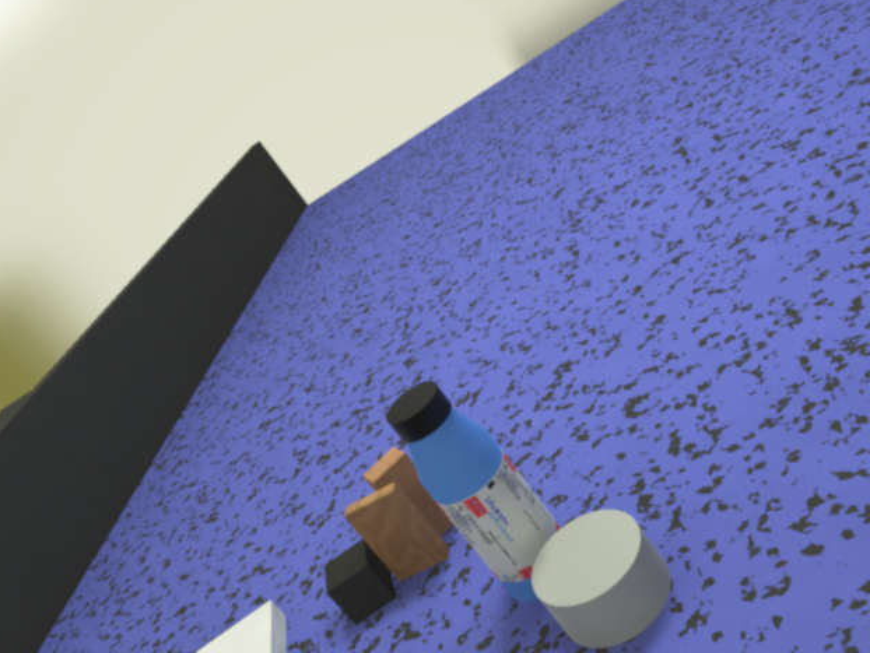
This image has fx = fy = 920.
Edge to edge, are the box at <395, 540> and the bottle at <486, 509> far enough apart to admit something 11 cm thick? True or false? False.
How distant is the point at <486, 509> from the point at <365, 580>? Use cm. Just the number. 13
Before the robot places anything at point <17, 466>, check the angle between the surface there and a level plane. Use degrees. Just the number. 90
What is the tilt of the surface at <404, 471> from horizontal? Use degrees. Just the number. 90
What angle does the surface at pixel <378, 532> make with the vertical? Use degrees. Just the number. 0
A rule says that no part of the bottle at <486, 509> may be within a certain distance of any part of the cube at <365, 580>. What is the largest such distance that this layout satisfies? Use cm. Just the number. 8
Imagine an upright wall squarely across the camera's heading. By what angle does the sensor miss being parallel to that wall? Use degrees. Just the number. 20
